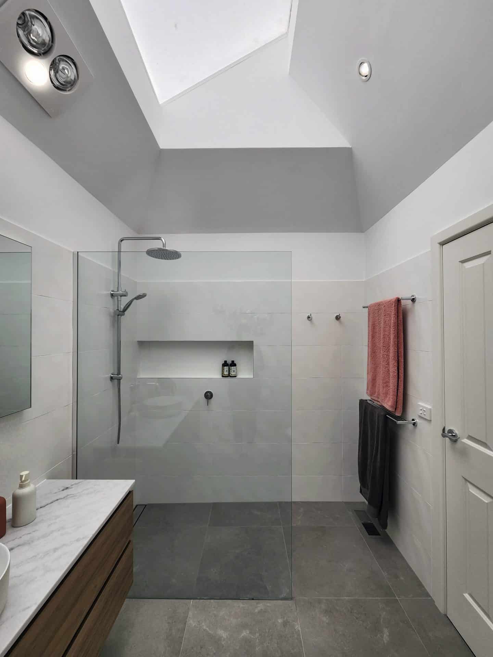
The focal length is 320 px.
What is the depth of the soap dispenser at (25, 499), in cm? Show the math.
Endpoints: (24, 471), (23, 526)
Actual span: about 19.7 cm
Span in the image = sqrt((24 - 23)^2 + (526 - 471)^2) = 55 px
Distance from the camera = focal length * actual span / span in the image = 320 * 19.7 / 55 = 114.6 cm
